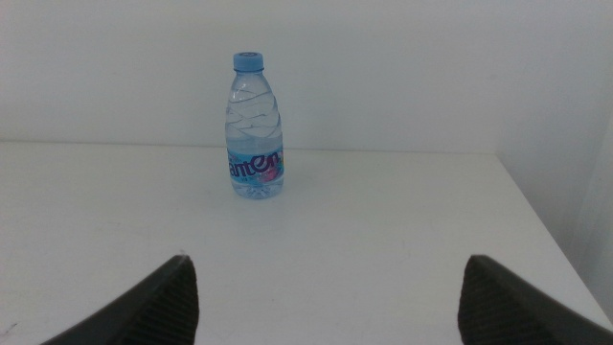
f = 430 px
Not the length, the width: how wide is the bottle in mm?
Answer:
64
